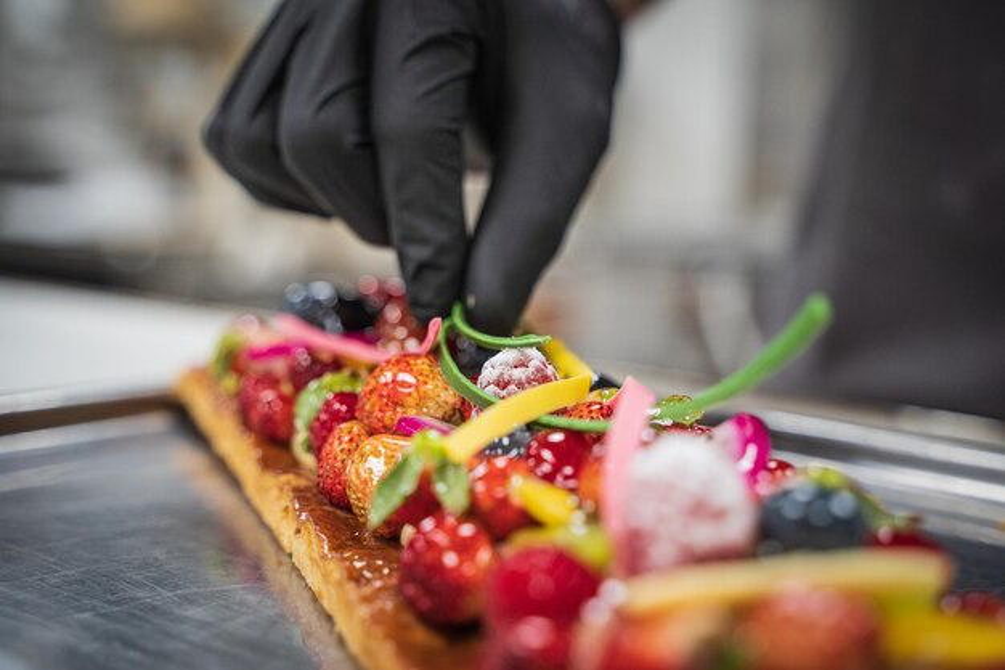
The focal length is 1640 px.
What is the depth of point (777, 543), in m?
0.267
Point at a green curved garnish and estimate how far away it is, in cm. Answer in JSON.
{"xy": [761, 360], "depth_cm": 27.7}
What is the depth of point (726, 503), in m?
0.261
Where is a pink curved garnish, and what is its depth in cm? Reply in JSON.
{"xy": [622, 457], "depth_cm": 28.5}
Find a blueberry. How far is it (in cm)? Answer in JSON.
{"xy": [811, 519], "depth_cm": 26.5}
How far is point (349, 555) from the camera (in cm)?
34.0
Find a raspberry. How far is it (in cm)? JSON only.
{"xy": [684, 506], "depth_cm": 26.0}
